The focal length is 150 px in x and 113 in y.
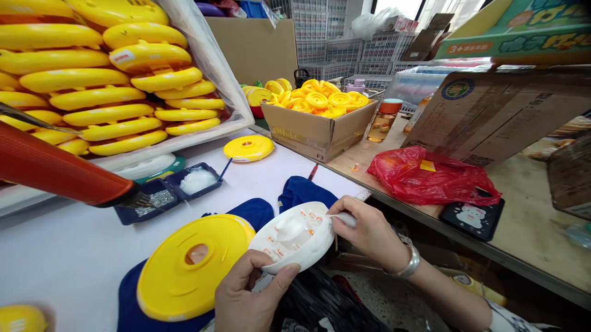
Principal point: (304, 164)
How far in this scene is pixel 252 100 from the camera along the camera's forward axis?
0.76 meters

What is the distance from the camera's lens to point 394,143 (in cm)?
58.9

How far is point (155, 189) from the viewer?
1.341 feet

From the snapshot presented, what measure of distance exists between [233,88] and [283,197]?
513 mm

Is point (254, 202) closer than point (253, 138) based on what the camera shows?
Yes

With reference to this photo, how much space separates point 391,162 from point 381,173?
0.06 m

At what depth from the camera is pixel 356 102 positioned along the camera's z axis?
419mm

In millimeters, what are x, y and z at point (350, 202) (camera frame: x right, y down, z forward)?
(64, 69, 201)

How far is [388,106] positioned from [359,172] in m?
0.31

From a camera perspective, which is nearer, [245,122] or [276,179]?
[276,179]

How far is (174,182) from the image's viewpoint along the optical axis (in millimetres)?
405

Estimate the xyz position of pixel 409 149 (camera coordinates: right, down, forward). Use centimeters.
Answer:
(27.5, -5.5, 37.9)

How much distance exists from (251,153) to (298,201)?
0.971 ft

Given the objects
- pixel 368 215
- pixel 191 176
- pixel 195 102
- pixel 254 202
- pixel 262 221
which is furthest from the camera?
pixel 195 102

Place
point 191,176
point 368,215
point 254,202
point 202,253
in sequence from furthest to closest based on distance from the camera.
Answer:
point 191,176 > point 254,202 > point 202,253 > point 368,215

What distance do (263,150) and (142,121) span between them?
35.8 centimetres

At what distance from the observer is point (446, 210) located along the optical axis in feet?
1.05

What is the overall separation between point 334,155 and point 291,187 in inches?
8.39

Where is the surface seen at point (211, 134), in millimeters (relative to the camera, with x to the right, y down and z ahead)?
(-320, -140, 496)

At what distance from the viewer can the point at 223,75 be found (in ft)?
1.53

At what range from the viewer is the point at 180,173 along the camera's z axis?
16.72 inches

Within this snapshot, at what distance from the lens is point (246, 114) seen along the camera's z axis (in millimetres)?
557

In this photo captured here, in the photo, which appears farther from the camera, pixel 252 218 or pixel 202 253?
pixel 252 218
